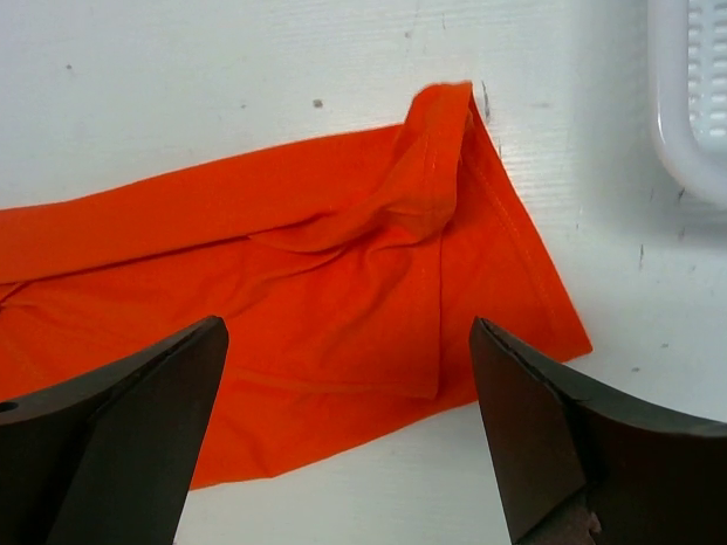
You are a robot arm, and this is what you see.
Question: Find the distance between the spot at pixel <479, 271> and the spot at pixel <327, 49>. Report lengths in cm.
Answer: about 18.0 cm

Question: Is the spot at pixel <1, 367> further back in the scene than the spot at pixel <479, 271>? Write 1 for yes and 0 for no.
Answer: 1

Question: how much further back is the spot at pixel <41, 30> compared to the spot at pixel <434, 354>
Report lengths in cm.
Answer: about 6.1 cm

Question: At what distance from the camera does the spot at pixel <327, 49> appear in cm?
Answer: about 30.9 cm

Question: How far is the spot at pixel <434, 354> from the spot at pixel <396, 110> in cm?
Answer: about 16.2 cm

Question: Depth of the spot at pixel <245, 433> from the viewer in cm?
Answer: about 33.5 cm

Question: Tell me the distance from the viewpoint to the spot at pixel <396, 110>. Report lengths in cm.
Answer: about 30.1 cm

